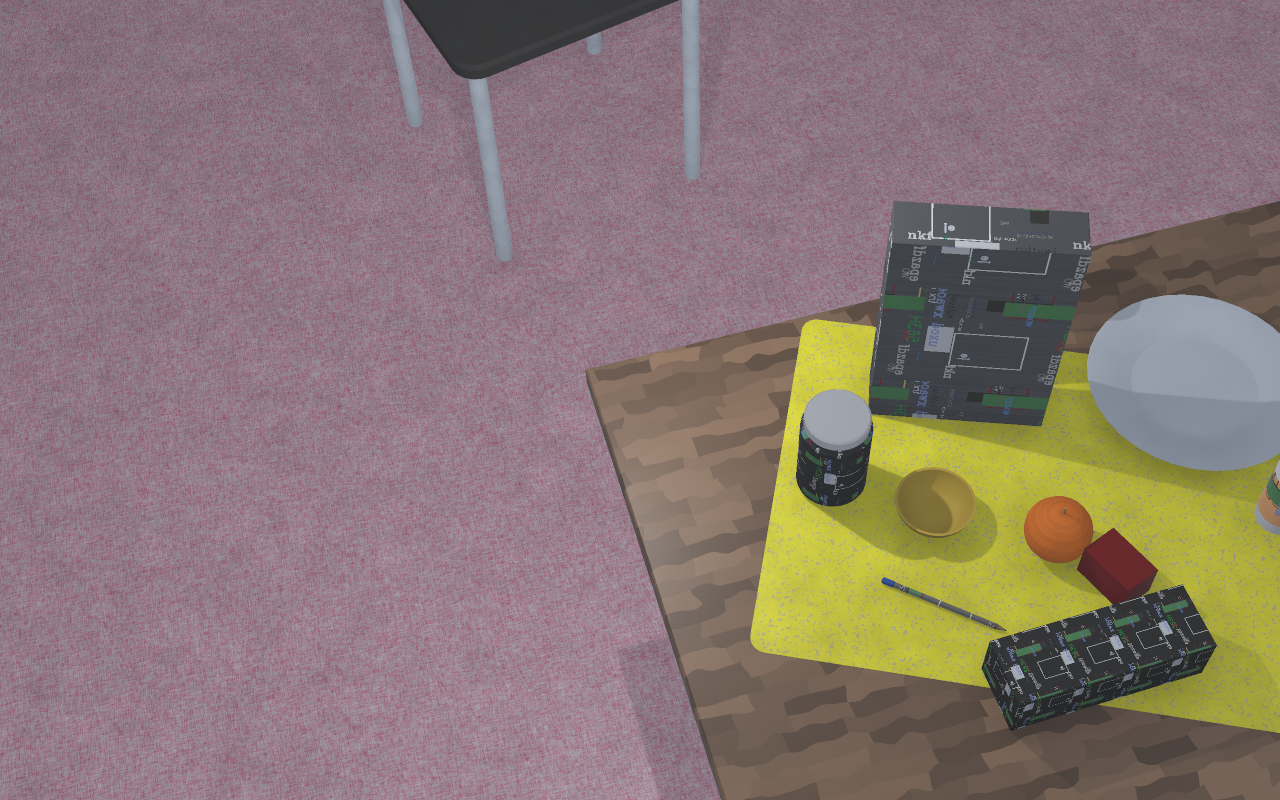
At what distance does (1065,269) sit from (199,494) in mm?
1524

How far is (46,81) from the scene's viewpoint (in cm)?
317.6

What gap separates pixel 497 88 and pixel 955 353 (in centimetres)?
159.4

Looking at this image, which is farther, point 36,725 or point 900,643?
point 36,725

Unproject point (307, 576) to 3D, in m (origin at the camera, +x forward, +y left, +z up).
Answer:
(2.522, 0.511, -0.271)

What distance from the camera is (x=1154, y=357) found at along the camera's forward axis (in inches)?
74.40

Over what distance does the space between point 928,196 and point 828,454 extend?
1.33 m

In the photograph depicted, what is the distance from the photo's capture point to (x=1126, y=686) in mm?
1632

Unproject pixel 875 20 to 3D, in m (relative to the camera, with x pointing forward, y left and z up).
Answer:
(3.195, -0.459, 0.739)

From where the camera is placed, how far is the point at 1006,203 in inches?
114.62

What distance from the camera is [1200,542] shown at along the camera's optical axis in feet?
5.75

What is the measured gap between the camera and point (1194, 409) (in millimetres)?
1846

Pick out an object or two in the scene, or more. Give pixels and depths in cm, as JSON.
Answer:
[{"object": "box", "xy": [975, 311], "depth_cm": 169.2}, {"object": "block", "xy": [1116, 568], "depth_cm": 168.7}]

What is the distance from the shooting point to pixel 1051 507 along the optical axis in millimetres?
1710

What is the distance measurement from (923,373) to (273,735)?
114.4 centimetres

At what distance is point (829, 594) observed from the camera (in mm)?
1731

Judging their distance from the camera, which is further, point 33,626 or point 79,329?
point 79,329
